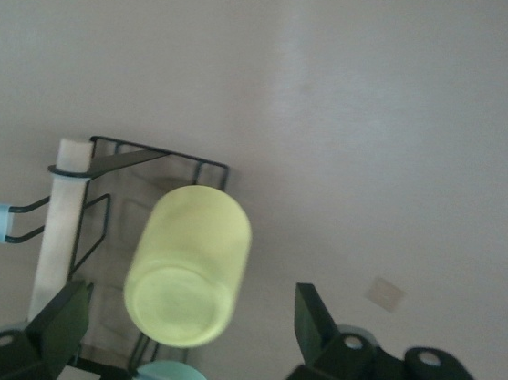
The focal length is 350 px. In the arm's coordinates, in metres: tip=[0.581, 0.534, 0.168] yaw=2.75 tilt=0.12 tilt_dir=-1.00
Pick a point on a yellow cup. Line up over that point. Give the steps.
Yellow cup: at (188, 265)
Where the gripper would land: (199, 279)
Offset right in the image ≈ -0.006 m
Offset up in the image ≈ 0.007 m
Image right, in the arm's axes = (cos(yaw), sin(yaw)) = (cos(2.75), sin(2.75)) = (-0.924, 0.382)
Image up, in the arm's axes = (-sin(yaw), cos(yaw)) = (-0.382, -0.924)
Move = offset right × image right + offset up × image up = -0.006 × (-0.924, 0.382) + 0.007 × (-0.382, -0.924) = (0.003, -0.009) m
New position = tip + move = (0.581, 0.534) + (0.003, -0.009) = (0.584, 0.525) m
Length of the move = √(0.003² + (-0.009)²) = 0.009 m
Lined up to begin with (within 0.02 m)? 0.009 < 0.02, so yes
